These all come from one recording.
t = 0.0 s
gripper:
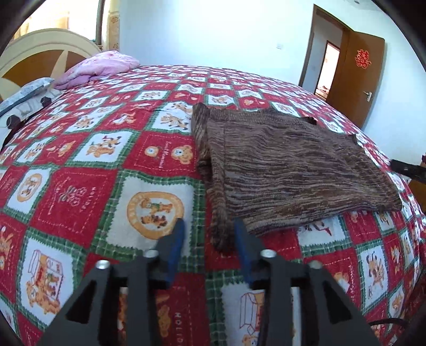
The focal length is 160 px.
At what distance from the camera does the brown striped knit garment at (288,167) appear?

~191 millimetres.

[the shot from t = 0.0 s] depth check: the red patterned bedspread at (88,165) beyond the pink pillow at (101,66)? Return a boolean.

False

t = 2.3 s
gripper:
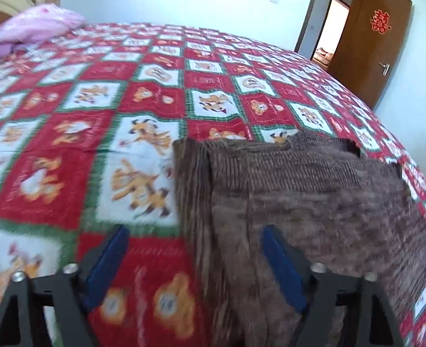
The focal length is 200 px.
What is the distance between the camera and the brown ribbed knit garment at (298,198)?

~181 millimetres.

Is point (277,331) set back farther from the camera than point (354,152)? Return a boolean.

False

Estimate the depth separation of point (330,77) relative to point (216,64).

~337 millimetres.

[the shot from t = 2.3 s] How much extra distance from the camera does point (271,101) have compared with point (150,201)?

~184 millimetres.

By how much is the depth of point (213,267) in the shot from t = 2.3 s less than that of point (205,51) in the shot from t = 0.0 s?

1460 millimetres.

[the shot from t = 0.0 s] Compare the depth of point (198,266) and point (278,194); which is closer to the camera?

Point (198,266).

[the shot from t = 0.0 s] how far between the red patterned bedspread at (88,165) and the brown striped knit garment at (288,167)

~248 millimetres.

